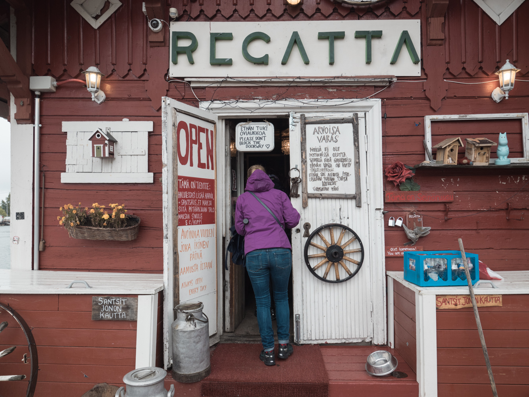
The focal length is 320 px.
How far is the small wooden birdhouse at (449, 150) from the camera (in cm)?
338.7
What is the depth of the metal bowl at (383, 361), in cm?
285.9
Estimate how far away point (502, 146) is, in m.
3.377
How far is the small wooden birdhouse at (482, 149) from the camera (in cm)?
338.1
